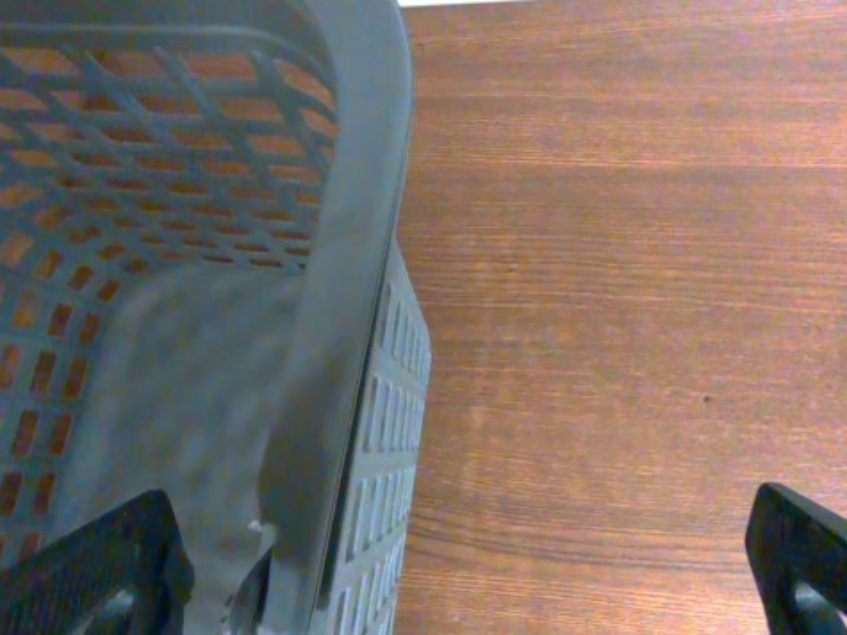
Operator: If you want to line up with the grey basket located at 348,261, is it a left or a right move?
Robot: I'd say left.
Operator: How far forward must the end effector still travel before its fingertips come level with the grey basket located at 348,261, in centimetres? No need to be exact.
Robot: Approximately 4 centimetres.
